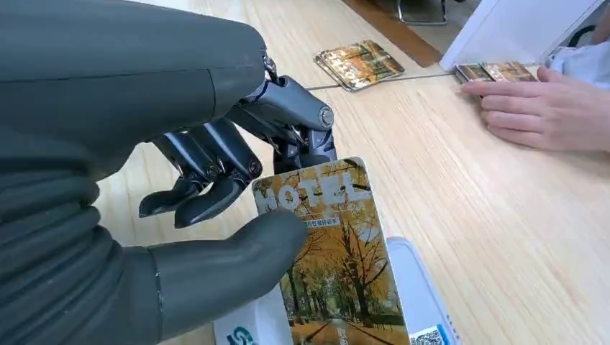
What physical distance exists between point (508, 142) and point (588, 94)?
7.4 cm

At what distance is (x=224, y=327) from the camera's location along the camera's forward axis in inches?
5.93

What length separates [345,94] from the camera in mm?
309

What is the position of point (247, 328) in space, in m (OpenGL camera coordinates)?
(-0.030, -0.076, -0.150)

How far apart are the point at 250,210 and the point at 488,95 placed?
11.06 inches

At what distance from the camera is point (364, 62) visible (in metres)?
0.340

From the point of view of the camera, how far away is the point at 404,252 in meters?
0.198

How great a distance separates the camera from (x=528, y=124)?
0.995 ft

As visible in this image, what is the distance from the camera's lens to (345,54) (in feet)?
1.109

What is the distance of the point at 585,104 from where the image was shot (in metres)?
0.279

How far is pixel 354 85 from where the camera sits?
31.3 centimetres

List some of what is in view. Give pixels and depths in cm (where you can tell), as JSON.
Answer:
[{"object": "sensor", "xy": [420, 294], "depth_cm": 18.2}, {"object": "card", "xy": [338, 267]}]

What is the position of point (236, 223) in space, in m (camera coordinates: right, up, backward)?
(-0.050, -0.033, -0.209)
